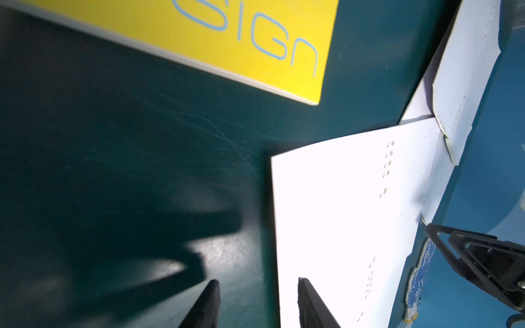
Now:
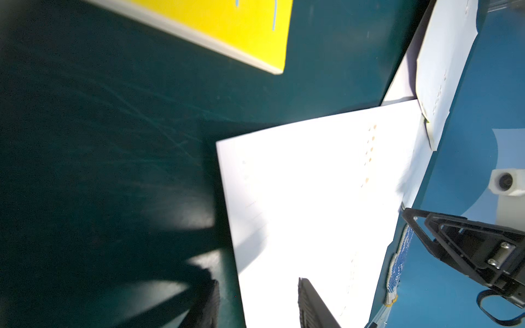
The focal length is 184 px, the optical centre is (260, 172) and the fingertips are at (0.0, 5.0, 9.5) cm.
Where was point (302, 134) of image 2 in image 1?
[330, 150]
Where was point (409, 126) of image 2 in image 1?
[427, 143]
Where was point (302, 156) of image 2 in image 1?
[330, 167]
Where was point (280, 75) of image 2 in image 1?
[316, 105]
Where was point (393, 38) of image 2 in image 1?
[411, 66]
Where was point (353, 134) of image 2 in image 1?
[373, 149]
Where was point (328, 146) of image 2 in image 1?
[351, 159]
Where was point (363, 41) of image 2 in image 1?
[383, 71]
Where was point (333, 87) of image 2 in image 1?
[356, 110]
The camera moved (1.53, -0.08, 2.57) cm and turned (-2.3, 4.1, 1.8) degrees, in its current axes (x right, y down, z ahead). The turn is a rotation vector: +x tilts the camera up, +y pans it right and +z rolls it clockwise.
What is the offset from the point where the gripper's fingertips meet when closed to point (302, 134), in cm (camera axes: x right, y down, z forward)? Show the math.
Same point in image 1: (330, 150)
Lens distortion: small
With the camera's turn undone = (330, 150) rotated by (2.3, -4.1, -1.8) degrees = (315, 141)
Parallax in x = 315 - 302 = 13 px
Pixels from centre = 315 - 260 = 55 px
Depth = (focal length * move right - pixels from centre * move ahead) / parallax = (184 * 1.53 - 55 * 2.57) / 13 = (281.52 - 141.35) / 13 = 140.17 / 13 = 10.8 cm
Right of the camera = (x - centre x) * depth / focal length = (302 - 260) * 10.8 / 184 = 2.5 cm
Down from the camera = (y - centre y) * depth / focal length = (134 - 172) * 10.8 / 184 = -2.2 cm
Offset = (right, down, depth) - fingertips = (2.5, -2.2, 10.8) - (0.0, 5.0, 9.5) = (2.5, -7.2, 1.3) cm
Between the fingers? no
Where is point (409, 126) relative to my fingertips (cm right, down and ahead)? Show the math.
Same point in image 1: (427, 143)
Lens distortion: small
With the camera's turn undone = (427, 143) rotated by (2.3, -4.1, -1.8) degrees = (404, 133)
Parallax in y = 133 - 126 = 7 px, too small to triangulate
Depth by eye ≈ 22.5 cm
Right of the camera ≈ 18.4 cm
Down from the camera ≈ -5.3 cm
Offset = (right, down, depth) - fingertips = (18.4, -5.3, 22.5) - (0.0, 5.0, 9.5) = (18.4, -10.3, 13.0) cm
Between the fingers? no
